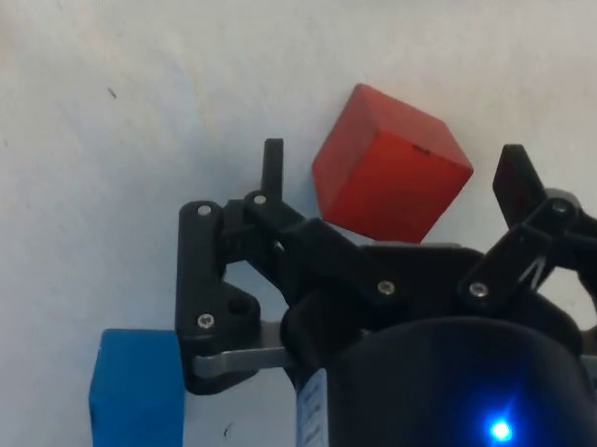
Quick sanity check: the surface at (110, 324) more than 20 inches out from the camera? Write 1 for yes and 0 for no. 0
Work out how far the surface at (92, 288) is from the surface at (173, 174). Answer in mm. 87
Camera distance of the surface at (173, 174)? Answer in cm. 30.3
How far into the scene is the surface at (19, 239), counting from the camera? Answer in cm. 31.6
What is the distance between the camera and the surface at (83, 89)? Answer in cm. 27.5
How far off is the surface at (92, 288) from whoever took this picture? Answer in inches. 13.3
